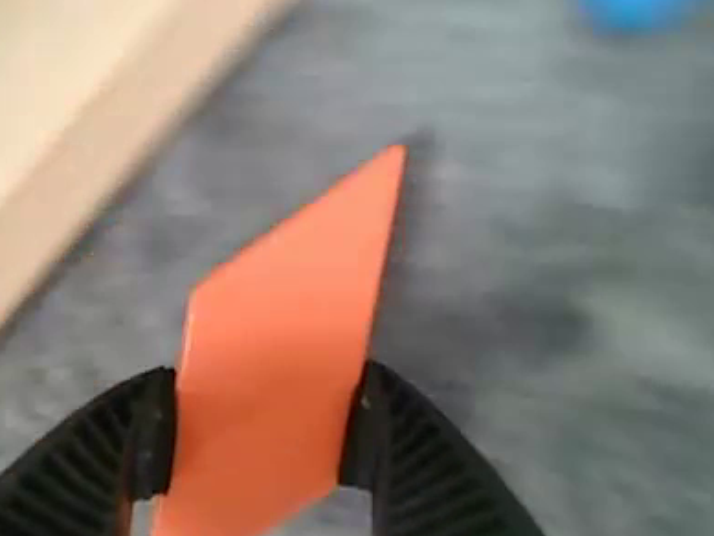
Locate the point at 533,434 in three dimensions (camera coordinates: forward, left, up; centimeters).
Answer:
(13.6, -2.8, -2.7)

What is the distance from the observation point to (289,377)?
11.6 centimetres

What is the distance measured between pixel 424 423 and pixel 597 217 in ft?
0.15

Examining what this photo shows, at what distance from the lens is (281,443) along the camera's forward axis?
11.8 centimetres

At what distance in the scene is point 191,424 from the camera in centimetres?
11.5

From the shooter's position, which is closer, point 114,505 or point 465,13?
point 114,505

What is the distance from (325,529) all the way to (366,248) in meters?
0.05

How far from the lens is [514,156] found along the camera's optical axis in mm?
128

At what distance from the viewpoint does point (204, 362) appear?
0.373 ft

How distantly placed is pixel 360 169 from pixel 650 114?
4.6 cm

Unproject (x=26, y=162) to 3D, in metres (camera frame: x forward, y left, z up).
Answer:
(0.119, 0.049, 0.016)

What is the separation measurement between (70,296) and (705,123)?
0.329 feet

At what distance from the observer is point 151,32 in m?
0.12

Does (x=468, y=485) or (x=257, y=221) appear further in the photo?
(x=257, y=221)

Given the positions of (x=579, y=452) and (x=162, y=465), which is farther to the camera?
(x=579, y=452)

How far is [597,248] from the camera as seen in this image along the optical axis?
13.2 centimetres

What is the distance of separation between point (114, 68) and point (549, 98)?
0.212 ft

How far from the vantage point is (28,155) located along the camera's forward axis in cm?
11.9

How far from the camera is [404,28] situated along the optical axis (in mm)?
123

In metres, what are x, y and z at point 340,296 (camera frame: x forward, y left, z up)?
(0.116, 0.002, -0.004)

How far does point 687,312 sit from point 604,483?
0.03 m
